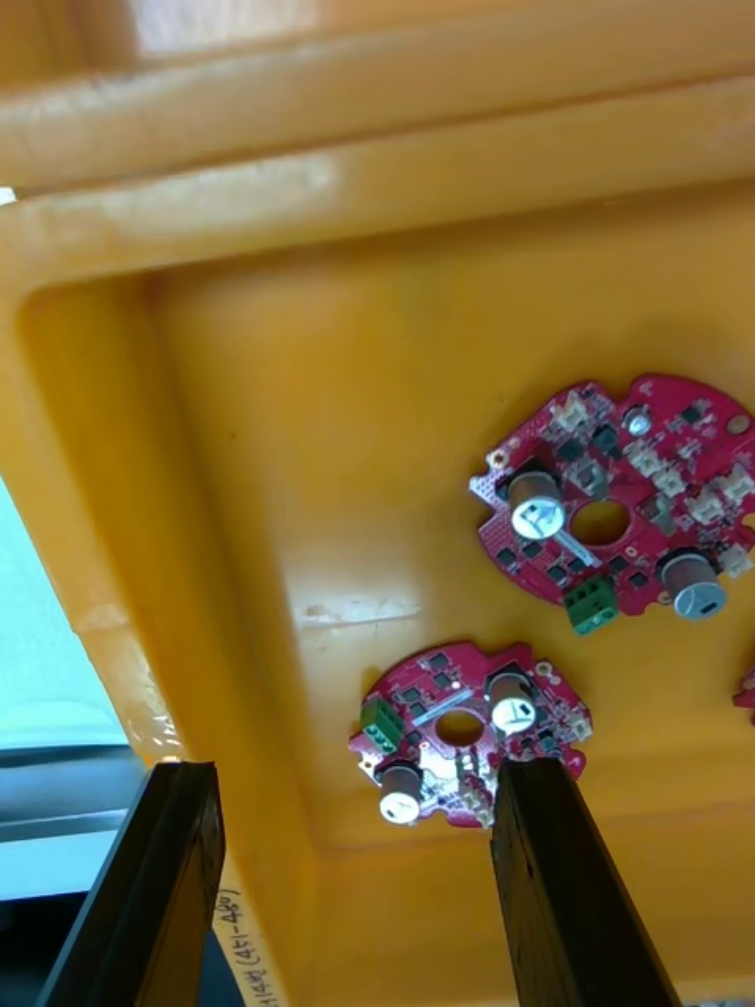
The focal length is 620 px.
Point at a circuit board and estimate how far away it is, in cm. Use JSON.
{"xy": [417, 694], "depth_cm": 24.1}
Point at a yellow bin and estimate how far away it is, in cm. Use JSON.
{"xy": [255, 340], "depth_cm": 18.2}
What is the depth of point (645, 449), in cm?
18.2
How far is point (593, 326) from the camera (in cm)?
18.0
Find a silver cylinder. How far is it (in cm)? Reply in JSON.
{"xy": [692, 586], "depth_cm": 19.5}
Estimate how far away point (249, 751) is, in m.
0.219
